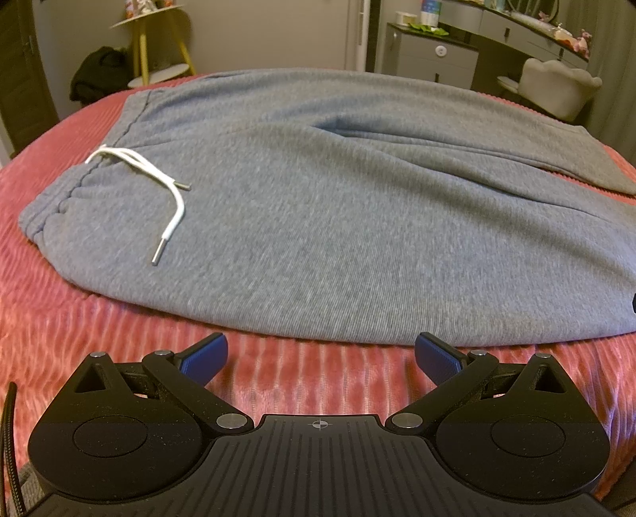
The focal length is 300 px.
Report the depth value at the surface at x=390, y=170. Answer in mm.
240 mm
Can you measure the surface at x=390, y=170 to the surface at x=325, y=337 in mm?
154 mm
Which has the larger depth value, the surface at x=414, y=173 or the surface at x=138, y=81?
the surface at x=138, y=81
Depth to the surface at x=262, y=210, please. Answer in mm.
221 mm
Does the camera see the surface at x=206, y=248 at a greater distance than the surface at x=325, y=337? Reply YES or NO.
YES
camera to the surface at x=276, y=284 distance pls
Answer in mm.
182 mm
